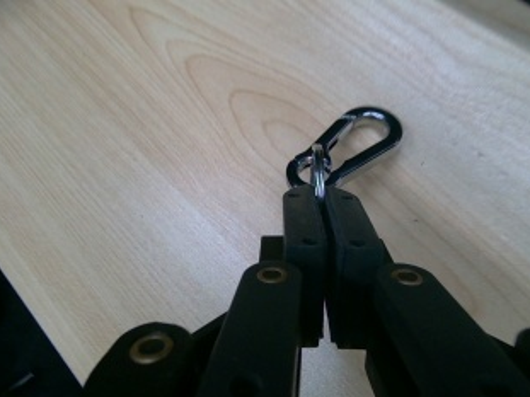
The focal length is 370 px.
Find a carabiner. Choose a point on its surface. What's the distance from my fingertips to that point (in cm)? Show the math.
Where the fingertips would meet: pixel (316, 232), depth ≈ 11.2 cm
Carabiner: pixel (363, 115), depth ≈ 14.0 cm
Forward = object depth - fingertip depth = 14.0 - 11.2 = 2.8 cm
Right of the fingertips ≈ 2.0 cm
Down from the fingertips ≈ -4.3 cm
Distance = sqrt(forward^2 + right^2 + down^2) = sqrt(2.8^2 + 2.0^2 + (-4.3)^2) = 5.5 cm
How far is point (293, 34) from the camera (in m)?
0.154
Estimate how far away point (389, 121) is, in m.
0.136
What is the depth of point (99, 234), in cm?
16.7
